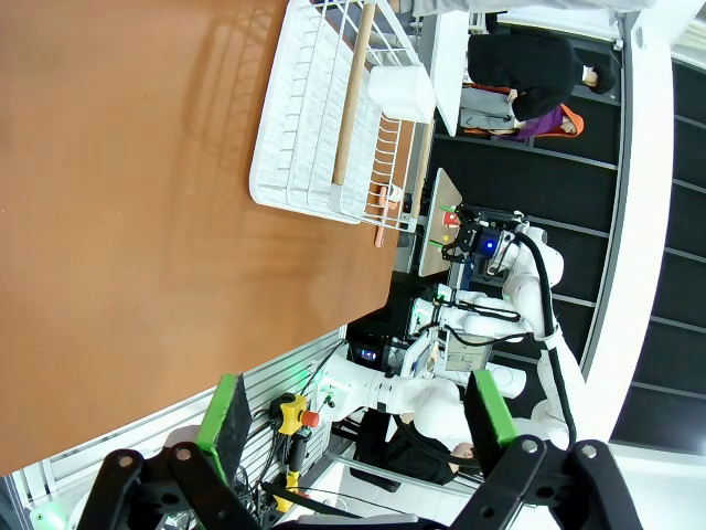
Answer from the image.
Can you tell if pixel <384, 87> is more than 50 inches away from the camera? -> nope
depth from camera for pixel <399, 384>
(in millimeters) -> approx. 1047 millimeters
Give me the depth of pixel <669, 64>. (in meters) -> approx. 2.65 meters
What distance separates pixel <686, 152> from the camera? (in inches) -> approx. 110 inches
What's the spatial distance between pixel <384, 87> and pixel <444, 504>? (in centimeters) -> approx. 287 centimeters
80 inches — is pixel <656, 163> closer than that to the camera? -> nope
